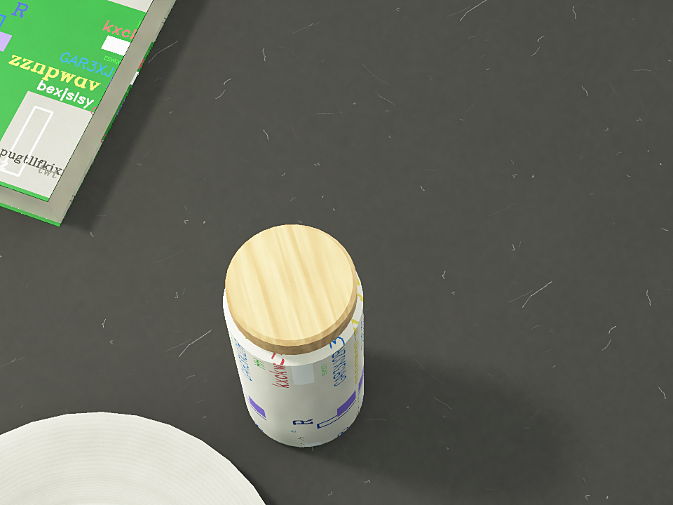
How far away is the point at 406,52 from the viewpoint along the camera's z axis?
33.40 inches

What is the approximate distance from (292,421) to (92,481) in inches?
4.53

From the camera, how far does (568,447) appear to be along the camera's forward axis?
2.438ft

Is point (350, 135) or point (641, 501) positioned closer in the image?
point (641, 501)

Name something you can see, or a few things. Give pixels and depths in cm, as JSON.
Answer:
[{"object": "jar", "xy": [297, 333], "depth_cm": 61.2}]

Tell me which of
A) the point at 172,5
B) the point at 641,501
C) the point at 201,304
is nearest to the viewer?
the point at 641,501

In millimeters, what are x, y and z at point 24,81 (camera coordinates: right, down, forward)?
(-179, -98, 806)

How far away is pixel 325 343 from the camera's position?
62.1cm

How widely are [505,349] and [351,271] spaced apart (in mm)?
173

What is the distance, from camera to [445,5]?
86.2 centimetres

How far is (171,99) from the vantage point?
838 mm

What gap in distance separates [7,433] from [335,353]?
20.8cm

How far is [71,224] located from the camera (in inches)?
31.67

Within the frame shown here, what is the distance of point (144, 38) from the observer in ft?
2.758

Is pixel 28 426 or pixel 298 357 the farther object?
pixel 28 426

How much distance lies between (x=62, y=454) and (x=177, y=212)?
0.512ft

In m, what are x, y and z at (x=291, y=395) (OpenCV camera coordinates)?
(-0.021, 0.068, 0.664)

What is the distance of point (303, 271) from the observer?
2.048 feet
